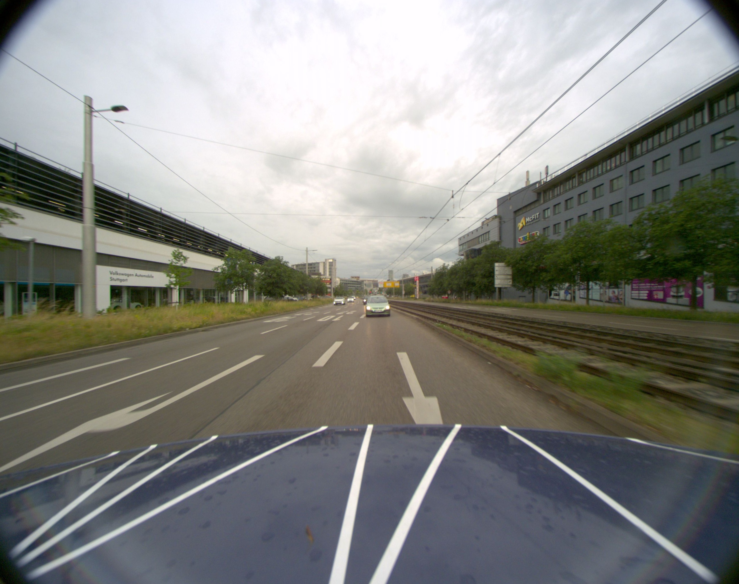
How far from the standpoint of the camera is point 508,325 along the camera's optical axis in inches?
525

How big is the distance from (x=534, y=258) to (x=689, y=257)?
16.1 meters

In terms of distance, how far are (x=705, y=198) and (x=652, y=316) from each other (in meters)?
9.16

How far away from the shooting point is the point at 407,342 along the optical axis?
8990 millimetres

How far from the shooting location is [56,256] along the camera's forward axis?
21051mm

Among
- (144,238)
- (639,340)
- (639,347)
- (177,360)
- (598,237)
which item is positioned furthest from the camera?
(144,238)

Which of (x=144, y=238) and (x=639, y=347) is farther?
(x=144, y=238)

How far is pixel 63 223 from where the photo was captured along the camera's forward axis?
21.6m

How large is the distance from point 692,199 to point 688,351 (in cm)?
2036

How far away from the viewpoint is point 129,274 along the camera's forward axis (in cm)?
2747

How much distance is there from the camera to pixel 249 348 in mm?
8723

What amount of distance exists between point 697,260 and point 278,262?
40486mm

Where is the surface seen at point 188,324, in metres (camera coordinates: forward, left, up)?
(12.92, 9.07, -1.48)

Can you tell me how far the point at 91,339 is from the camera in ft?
29.3

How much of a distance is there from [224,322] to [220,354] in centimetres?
862

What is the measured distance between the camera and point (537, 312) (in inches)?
1034

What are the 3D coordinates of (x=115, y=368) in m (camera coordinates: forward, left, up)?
(6.57, 6.47, -1.86)

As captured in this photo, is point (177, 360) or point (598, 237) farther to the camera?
point (598, 237)

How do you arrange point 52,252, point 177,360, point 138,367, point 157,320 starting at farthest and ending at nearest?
point 52,252, point 157,320, point 177,360, point 138,367

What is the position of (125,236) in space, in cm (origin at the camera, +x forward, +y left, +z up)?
(2753, 2599, 622)

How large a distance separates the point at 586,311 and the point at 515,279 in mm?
17563

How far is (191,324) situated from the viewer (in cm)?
1340

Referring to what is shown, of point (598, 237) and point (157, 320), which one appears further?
point (598, 237)
